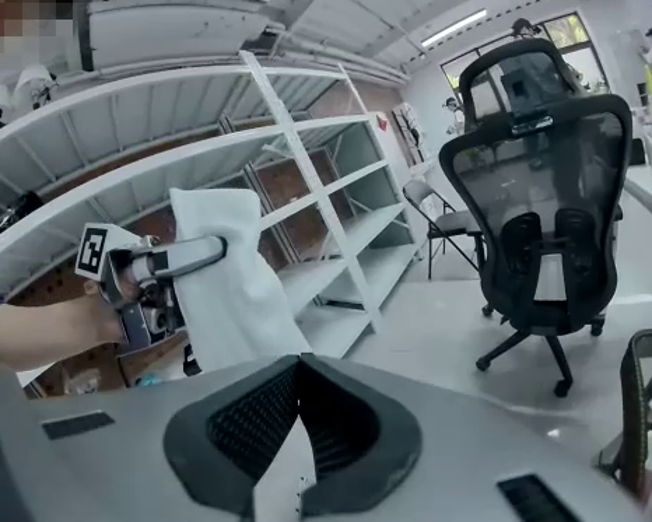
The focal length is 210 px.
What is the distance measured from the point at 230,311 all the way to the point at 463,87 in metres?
0.694

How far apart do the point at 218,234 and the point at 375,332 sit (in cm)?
137.1

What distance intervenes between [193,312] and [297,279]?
1.092 metres

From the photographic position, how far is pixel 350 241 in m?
1.491

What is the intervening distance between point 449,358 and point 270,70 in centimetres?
188.2

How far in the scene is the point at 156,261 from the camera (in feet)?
0.559

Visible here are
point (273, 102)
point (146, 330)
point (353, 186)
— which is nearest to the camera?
point (146, 330)

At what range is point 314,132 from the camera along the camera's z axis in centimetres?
141.4

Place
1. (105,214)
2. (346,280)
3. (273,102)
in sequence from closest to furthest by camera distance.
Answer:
(105,214) < (273,102) < (346,280)

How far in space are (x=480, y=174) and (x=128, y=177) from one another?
1.090m

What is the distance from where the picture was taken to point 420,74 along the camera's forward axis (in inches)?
138.69

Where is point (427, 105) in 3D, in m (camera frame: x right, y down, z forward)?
(2.321, -3.352, 3.800)

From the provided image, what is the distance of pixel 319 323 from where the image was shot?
58.83 inches

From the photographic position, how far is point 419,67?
3440mm

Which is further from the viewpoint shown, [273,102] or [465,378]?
[273,102]

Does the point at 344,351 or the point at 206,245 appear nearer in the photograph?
the point at 206,245

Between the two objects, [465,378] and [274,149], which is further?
[274,149]

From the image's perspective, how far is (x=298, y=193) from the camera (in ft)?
5.934

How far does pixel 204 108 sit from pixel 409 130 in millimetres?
3363

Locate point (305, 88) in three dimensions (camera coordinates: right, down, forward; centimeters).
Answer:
(-13.1, -138.7, 139.5)

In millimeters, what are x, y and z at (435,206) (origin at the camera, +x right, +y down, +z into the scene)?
(1504, -722, 2688)

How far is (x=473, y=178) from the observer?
49.6 centimetres

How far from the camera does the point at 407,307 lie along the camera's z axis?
1.481 m
